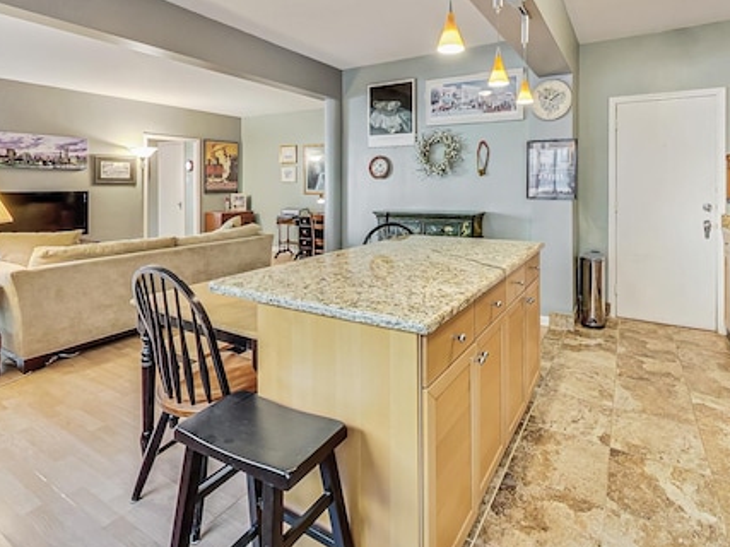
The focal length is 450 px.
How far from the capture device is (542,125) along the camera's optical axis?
3916 millimetres

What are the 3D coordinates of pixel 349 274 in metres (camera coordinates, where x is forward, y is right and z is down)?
(1.75, -0.05, 0.00)

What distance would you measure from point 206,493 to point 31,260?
9.05ft

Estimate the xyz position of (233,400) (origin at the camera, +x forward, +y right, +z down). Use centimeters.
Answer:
(142, -39, 38)

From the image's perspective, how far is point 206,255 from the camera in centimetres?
423

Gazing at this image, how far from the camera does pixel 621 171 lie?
3.91m

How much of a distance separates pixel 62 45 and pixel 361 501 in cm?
505

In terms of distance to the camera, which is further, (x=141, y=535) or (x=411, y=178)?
(x=411, y=178)

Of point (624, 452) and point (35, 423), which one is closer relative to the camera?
point (624, 452)

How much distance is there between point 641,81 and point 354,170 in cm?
298

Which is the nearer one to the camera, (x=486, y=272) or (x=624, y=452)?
(x=486, y=272)

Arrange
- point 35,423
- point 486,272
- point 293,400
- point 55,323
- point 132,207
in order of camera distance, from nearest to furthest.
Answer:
point 293,400 < point 486,272 < point 35,423 < point 55,323 < point 132,207

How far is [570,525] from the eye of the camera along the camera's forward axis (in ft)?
5.38

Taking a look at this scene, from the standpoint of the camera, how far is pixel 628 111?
3.83m

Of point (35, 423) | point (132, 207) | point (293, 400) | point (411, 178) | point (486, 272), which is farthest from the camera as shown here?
point (132, 207)

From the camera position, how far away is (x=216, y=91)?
632 centimetres

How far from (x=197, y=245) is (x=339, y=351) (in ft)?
10.5

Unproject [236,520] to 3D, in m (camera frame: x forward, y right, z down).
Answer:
(1.82, -0.48, 0.94)

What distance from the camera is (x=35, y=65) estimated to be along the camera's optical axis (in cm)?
516

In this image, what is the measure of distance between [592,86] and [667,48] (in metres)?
0.65

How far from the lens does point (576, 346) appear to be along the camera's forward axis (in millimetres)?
3453

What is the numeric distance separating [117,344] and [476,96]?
386cm

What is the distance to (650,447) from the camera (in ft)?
6.81
